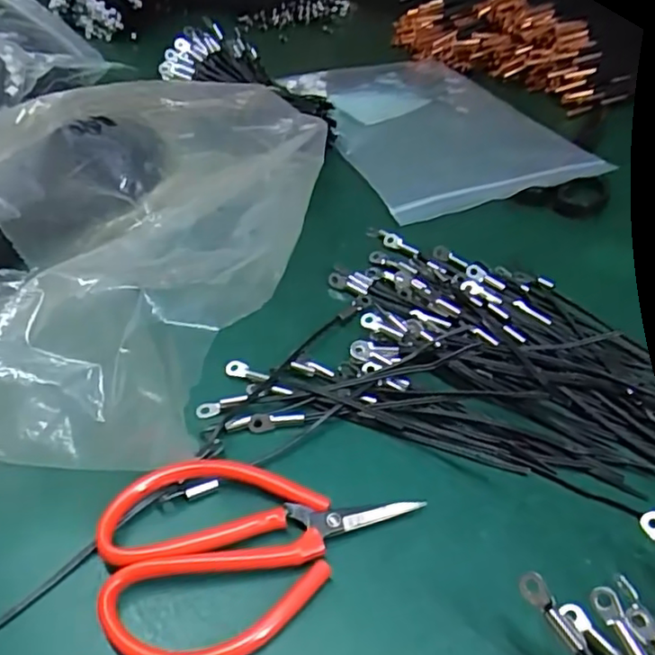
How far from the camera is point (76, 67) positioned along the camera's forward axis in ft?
1.648

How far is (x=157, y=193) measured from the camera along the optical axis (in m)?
0.303

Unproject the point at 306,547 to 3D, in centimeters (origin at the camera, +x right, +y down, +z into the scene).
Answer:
(-0.8, 7.9, 22.4)

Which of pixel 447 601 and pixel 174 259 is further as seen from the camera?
pixel 174 259

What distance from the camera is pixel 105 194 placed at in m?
0.282

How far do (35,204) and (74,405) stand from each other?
0.081 m

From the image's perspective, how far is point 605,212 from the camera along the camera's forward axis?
381mm

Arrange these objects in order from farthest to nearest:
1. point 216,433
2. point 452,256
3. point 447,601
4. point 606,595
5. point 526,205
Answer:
point 526,205, point 452,256, point 216,433, point 447,601, point 606,595

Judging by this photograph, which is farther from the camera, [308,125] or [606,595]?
[308,125]

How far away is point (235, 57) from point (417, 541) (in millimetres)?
388

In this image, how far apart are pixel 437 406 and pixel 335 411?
1.75 inches

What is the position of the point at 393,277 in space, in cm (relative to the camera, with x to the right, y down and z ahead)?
(3.6, -2.7, 33.8)

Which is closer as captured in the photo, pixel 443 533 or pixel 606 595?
pixel 606 595

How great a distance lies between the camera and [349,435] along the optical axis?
269mm

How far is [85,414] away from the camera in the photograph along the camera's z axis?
0.251 meters

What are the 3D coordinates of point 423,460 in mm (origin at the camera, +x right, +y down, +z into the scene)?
(40, 55, 259)

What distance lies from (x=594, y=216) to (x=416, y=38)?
0.293 m

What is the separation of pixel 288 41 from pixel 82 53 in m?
0.217

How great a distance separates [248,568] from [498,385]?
133 mm

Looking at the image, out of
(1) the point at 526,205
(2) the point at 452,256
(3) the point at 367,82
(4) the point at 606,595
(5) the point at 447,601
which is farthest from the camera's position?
(3) the point at 367,82

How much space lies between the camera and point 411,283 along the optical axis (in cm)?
33.0

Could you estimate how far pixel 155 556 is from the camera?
0.218m

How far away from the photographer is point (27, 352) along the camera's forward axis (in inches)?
9.03
